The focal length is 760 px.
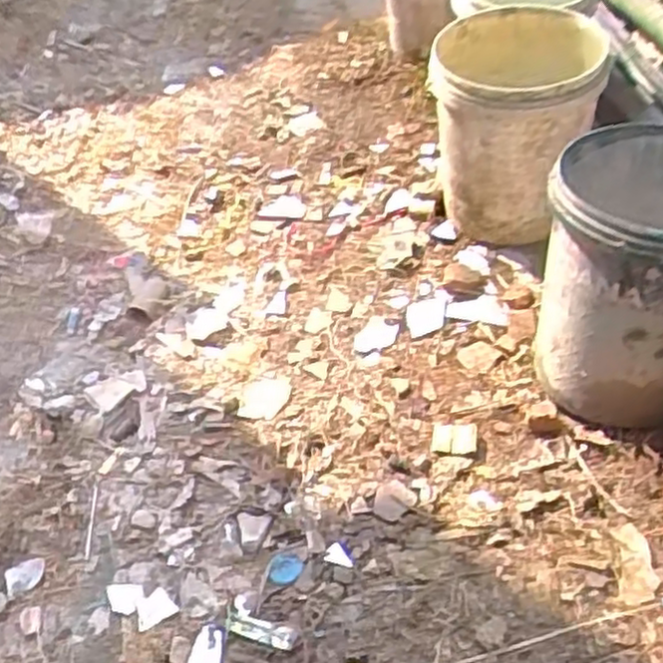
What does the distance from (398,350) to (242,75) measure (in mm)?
1192

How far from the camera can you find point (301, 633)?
1042mm

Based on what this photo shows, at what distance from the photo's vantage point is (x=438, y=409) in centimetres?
129.5

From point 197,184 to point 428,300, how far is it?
0.67 m

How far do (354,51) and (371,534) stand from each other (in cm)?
161.0

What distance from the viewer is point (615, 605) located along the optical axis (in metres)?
1.02

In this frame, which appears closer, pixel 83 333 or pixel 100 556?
pixel 100 556

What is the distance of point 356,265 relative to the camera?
157.8 cm

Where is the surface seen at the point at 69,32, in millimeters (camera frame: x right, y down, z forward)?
(-872, -995, 2537)

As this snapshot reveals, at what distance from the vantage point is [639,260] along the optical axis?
1.00m

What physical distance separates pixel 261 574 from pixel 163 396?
1.333 feet

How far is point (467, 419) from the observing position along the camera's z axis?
4.173ft

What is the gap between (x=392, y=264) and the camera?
1570 millimetres

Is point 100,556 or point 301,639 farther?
point 100,556

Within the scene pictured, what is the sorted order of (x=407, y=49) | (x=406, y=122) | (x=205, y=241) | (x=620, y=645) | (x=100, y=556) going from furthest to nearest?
(x=407, y=49) > (x=406, y=122) > (x=205, y=241) > (x=100, y=556) > (x=620, y=645)

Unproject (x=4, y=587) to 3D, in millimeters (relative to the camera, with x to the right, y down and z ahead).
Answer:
(-490, 384, 1133)

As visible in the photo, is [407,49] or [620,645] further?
[407,49]

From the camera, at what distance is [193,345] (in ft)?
4.76

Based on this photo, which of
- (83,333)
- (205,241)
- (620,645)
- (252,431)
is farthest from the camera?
(205,241)

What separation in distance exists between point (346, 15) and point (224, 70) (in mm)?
443

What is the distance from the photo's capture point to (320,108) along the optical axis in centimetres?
206.8

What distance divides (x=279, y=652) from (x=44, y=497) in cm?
48.0

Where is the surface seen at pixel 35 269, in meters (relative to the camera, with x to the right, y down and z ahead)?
(-0.644, -0.134, 1.654)
